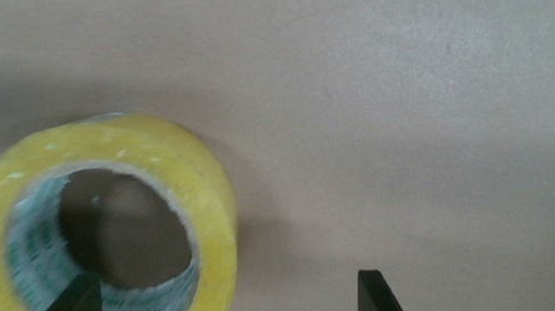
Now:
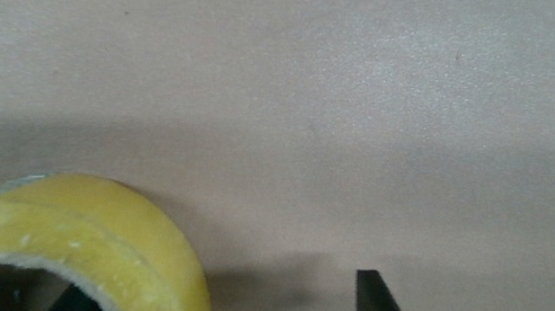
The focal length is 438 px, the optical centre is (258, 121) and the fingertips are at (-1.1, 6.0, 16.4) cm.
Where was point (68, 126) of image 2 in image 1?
[141, 78]
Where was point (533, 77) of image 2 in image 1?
[507, 67]
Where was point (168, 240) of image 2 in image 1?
[213, 167]
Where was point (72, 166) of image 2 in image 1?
[141, 108]
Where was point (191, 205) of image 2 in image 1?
[228, 145]
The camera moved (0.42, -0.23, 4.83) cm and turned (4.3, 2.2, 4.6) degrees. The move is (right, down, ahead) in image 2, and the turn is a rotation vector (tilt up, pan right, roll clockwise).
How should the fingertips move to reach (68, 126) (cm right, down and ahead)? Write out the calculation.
Match in image 1: (141, 78)
Lens distortion: small
Corrected for the turn = (141, 78) rotated by (-4.3, -2.2, -4.6) degrees = (121, 121)
Parallax in x = 121 - 68 = 53 px
Pixels from centre = 121 - 258 = -137 px
Depth = (focal length * move right - pixels from centre * move ahead) / parallax = (438 * 0.42 - (-137) * 4.83) / 53 = (183.96 - (-661.71)) / 53 = 845.67 / 53 = 16.0 cm
Right of the camera = (x - centre x) * depth / focal length = (68 - 258) * 16.0 / 438 = -6.9 cm
Down from the camera = (y - centre y) * depth / focal length = (126 - 121) * 16.0 / 438 = 0.2 cm
From the fingertips = (right, down, depth) - fingertips = (-6.9, 0.2, 16.0) - (-1.1, 6.0, 16.4) = (-5.8, -5.8, -0.4) cm
Would closing now pinch that exact spot? no
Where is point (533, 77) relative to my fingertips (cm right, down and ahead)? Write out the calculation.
Match in image 1: (507, 67)
Lens distortion: small
Corrected for the turn = (507, 67) rotated by (-4.3, -2.2, -4.6) degrees = (480, 82)
Parallax in x = 480 - 533 = -53 px
Pixels from centre = 480 - 258 = 222 px
Depth = (focal length * move right - pixels from centre * move ahead) / parallax = (438 * 0.42 - 222 * 4.83) / (-53) = (183.96 - 1072.26) / (-53) = -888.3 / (-53) = 16.8 cm
Right of the camera = (x - centre x) * depth / focal length = (533 - 258) * 16.8 / 438 = 10.5 cm
Down from the camera = (y - centre y) * depth / focal length = (77 - 121) * 16.8 / 438 = -1.7 cm
From the fingertips = (right, down, depth) - fingertips = (10.5, -1.7, 16.8) - (-1.1, 6.0, 16.4) = (11.6, -7.7, 0.4) cm
Would closing now pinch that exact spot? no
